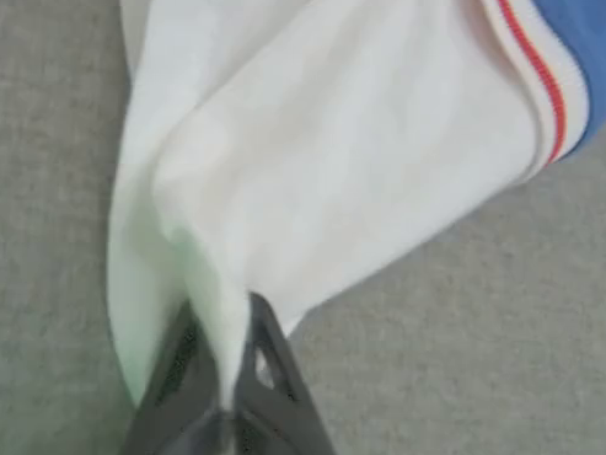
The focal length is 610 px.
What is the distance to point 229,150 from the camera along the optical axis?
111mm

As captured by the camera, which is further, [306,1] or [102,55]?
[306,1]

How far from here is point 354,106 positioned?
127 mm

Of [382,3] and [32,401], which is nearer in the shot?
[32,401]

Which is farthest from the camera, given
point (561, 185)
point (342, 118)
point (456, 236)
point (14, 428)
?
point (561, 185)

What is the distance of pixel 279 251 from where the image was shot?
0.358ft

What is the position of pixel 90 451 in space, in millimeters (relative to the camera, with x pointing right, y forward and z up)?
(-31, 84, -33)

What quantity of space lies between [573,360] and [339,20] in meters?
0.104

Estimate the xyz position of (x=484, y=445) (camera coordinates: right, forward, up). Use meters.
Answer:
(0.038, 0.134, -0.047)

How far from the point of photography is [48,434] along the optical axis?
0.265 ft

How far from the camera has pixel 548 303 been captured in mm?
166

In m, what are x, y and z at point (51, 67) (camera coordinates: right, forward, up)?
(-0.043, 0.100, 0.028)

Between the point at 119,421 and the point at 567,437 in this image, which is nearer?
the point at 119,421

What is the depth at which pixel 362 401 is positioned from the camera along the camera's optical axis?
11.8cm

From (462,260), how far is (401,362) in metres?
0.034

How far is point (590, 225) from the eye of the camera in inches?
7.58

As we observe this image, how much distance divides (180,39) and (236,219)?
0.036 meters

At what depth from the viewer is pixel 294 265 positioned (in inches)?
4.36

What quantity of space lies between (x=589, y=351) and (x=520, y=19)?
0.087 m

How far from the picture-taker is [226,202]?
10.6 centimetres

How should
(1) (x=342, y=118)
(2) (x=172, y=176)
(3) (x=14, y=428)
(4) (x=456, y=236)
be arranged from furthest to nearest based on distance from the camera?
(4) (x=456, y=236) > (1) (x=342, y=118) > (2) (x=172, y=176) > (3) (x=14, y=428)

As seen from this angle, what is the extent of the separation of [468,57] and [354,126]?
0.124 feet

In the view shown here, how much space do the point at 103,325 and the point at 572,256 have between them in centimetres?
13.8
